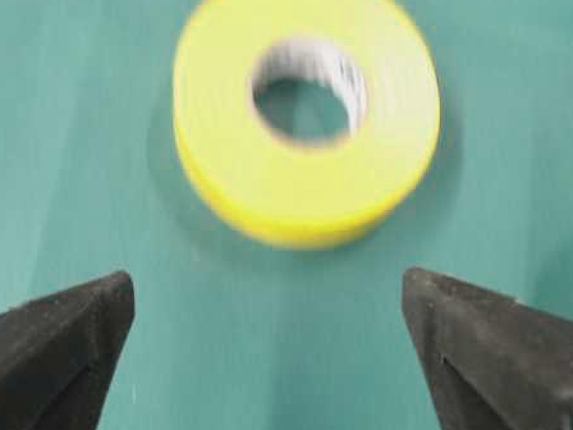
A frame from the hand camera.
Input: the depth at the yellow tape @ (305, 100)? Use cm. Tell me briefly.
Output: The z-distance from the camera to the yellow tape @ (305, 100) is 25.0 centimetres.
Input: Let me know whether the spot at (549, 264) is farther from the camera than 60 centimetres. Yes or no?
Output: no
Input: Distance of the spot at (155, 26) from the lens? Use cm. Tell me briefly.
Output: Seen from the camera, the spot at (155, 26) lies at a depth of 25.3 centimetres.
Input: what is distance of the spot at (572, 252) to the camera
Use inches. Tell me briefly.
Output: The camera sees the spot at (572, 252) at a depth of 9.7 inches.
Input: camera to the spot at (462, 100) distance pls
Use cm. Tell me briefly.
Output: The spot at (462, 100) has a depth from the camera of 26.0 centimetres.
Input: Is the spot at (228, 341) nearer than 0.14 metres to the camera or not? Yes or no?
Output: no
